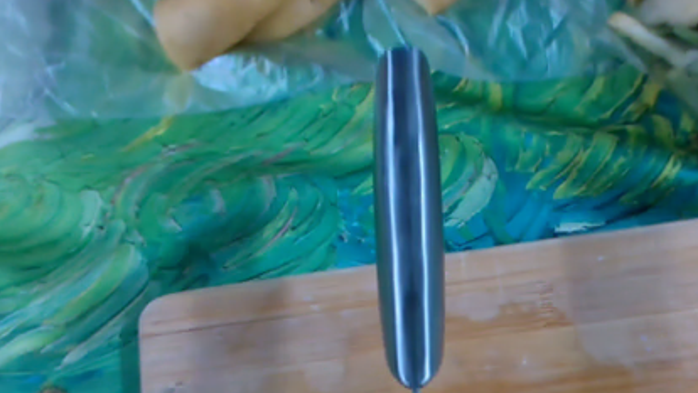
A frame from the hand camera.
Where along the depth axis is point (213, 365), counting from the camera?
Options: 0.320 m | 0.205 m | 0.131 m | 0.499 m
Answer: 0.320 m
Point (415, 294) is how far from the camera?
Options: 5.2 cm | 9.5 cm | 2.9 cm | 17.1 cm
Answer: 17.1 cm
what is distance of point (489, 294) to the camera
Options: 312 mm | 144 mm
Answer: 312 mm
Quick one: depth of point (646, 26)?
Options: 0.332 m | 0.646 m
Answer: 0.332 m
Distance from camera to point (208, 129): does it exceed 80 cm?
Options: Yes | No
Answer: No
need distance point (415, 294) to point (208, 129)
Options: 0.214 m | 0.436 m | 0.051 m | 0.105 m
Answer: 0.214 m
